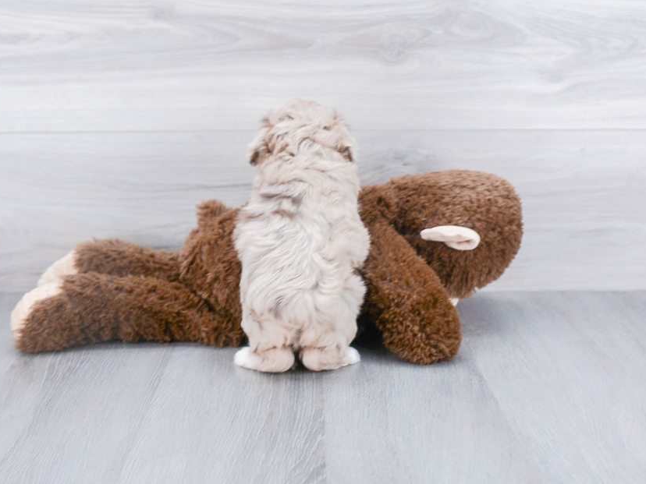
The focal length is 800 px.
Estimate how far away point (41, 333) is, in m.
0.749
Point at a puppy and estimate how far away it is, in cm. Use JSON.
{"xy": [301, 243], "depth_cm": 68.9}
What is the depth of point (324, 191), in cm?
71.3
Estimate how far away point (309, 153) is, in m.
0.726
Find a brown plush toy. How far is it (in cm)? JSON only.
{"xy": [214, 272], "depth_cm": 76.5}
